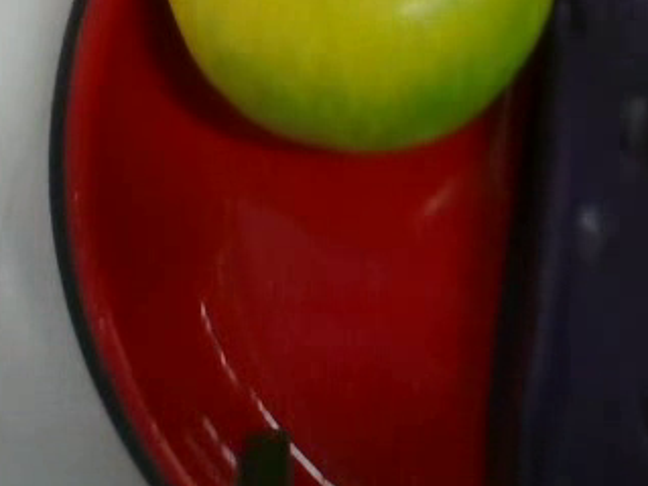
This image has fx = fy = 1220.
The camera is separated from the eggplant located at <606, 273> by 23.9 centimetres.
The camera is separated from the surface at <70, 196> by 26.2 centimetres.
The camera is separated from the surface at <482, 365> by 27.2 centimetres.
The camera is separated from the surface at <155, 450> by 24.4 centimetres.
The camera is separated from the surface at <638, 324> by 23.6 centimetres.
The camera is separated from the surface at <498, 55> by 24.5 centimetres.
